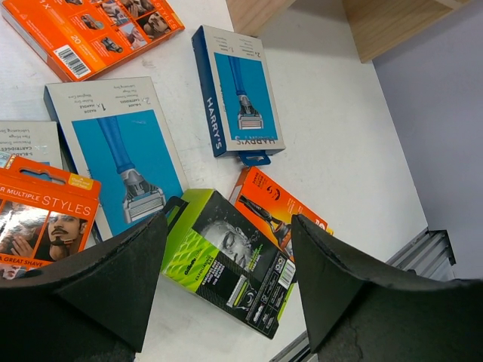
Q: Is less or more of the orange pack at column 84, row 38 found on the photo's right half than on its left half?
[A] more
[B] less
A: [B]
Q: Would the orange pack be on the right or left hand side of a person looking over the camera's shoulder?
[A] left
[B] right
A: [A]
